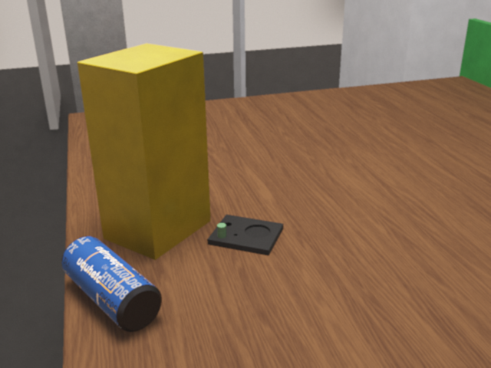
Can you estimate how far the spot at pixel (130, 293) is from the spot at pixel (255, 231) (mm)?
232
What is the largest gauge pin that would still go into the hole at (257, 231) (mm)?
34
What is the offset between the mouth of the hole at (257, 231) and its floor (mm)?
4
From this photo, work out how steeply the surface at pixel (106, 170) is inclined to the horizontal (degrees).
90
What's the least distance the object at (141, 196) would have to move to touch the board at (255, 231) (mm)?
19
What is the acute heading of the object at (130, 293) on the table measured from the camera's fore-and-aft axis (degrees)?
41
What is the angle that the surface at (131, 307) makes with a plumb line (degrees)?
0
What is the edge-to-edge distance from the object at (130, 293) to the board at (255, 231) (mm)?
124
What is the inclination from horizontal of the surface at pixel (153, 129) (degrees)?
90
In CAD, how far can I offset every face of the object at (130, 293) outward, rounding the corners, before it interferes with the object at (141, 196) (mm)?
43
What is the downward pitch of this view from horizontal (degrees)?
27
